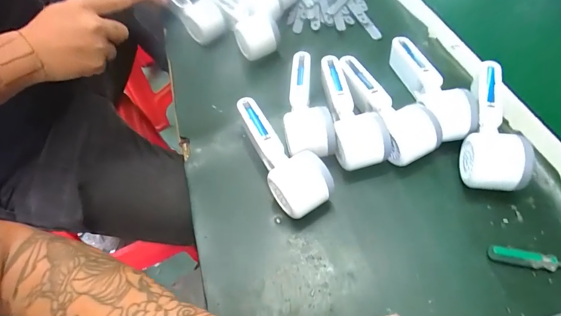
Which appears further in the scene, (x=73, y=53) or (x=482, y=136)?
(x=73, y=53)

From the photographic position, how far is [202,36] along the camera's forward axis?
57.7 cm

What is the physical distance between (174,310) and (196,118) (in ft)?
1.685

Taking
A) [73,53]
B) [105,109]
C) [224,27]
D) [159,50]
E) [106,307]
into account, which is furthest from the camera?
[159,50]

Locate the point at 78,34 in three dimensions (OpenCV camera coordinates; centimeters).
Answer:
(-25.0, -15.3, 42.2)

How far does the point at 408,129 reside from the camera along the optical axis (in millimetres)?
394

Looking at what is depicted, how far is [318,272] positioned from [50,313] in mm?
236

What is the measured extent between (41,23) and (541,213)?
2.011 feet

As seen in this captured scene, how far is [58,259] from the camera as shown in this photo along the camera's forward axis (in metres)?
0.293

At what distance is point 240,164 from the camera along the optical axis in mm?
431

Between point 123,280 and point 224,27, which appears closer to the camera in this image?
point 123,280

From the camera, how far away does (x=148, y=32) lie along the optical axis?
799mm

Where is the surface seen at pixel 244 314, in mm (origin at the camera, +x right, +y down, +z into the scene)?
(-35, 154, 333)

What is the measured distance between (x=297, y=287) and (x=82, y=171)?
0.404 meters

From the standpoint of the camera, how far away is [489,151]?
1.174 ft

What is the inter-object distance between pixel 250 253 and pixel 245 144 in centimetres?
14.6

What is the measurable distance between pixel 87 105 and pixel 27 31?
0.848 ft

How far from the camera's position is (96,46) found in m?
0.431

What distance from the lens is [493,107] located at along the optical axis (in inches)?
15.29

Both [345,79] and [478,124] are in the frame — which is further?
[345,79]

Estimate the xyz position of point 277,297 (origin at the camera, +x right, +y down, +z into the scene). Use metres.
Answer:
(-0.003, 0.138, 0.337)

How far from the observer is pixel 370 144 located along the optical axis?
0.376 m

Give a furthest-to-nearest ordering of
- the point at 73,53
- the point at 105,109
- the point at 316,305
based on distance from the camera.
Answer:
the point at 105,109
the point at 73,53
the point at 316,305
